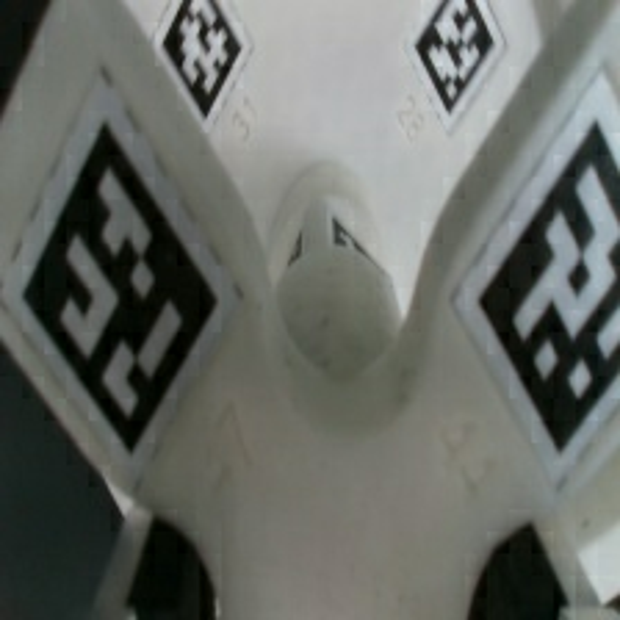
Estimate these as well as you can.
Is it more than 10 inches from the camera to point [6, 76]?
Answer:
no
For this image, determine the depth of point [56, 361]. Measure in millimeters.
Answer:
60 millimeters
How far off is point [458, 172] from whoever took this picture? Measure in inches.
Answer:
6.5 inches
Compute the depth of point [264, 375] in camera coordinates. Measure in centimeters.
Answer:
6.4 centimeters
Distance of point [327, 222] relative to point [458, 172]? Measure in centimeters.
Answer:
6.5 centimeters
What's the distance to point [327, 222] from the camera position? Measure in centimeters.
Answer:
12.6 centimeters
